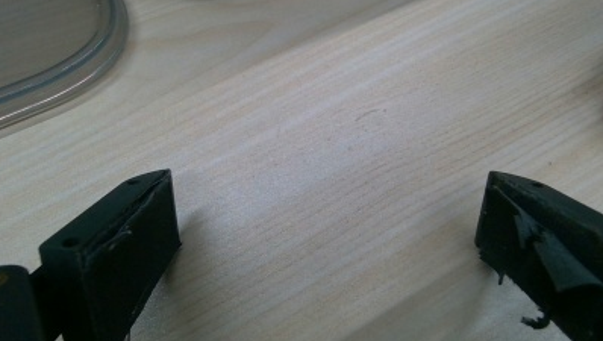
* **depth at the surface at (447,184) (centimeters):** 10.6
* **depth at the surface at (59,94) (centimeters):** 11.9
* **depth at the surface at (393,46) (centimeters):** 13.3
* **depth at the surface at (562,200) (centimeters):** 6.9
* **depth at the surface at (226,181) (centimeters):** 10.6
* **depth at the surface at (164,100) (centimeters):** 12.1
